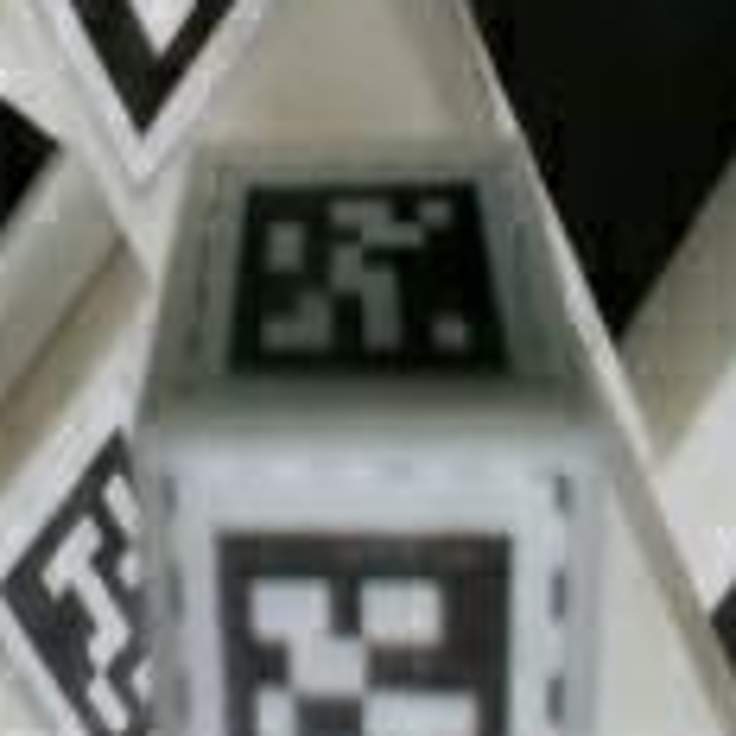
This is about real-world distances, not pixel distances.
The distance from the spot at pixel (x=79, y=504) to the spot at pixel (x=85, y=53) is 3.4 centimeters.
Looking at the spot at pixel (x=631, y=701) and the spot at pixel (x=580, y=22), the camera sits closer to the spot at pixel (x=631, y=701).
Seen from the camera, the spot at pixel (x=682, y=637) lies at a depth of 13.3 centimeters.
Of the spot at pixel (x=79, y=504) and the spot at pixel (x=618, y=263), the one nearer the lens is the spot at pixel (x=79, y=504).
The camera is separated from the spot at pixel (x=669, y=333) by 20.1 centimeters.
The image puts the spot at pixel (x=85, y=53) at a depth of 10.7 centimeters.
